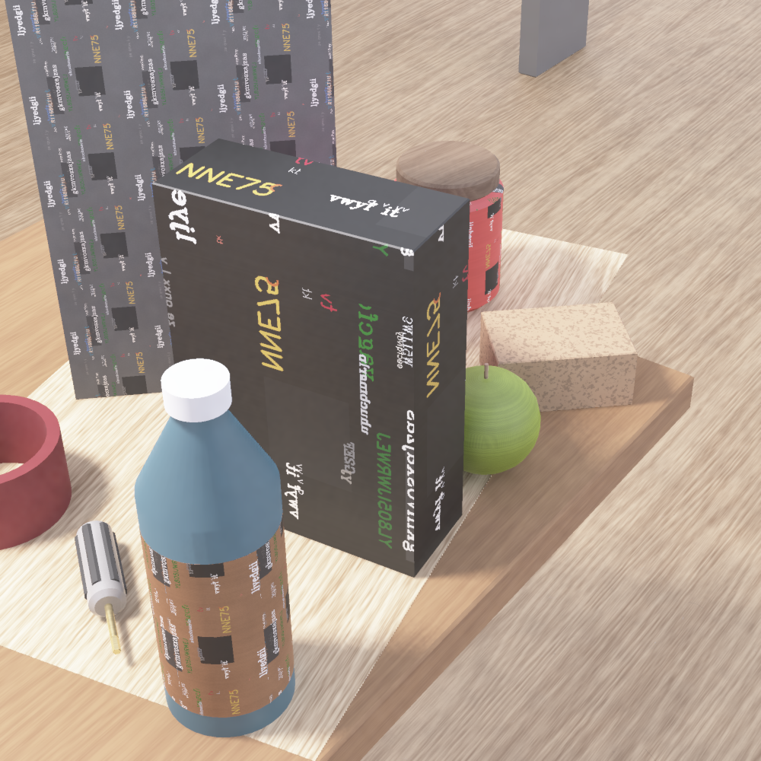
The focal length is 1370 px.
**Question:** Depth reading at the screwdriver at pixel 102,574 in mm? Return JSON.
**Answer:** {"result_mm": 756}

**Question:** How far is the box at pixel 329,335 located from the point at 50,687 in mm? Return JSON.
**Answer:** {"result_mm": 235}

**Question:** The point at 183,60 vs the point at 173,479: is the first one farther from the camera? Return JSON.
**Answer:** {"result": true}

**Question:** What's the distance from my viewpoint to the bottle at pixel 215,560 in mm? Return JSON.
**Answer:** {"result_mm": 621}

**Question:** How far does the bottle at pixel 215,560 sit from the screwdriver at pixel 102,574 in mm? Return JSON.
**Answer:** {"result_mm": 159}

